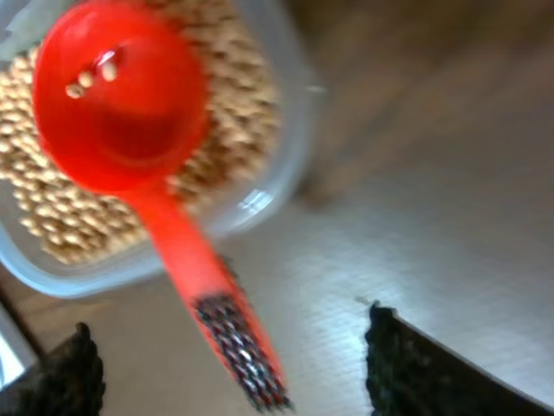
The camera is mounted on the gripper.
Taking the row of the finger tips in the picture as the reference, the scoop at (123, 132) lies above it.
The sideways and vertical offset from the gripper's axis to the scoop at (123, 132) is 1.5 in to the left and 1.4 in up.
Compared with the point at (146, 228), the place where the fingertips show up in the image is lower.
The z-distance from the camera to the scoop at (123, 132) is 6.0 in.
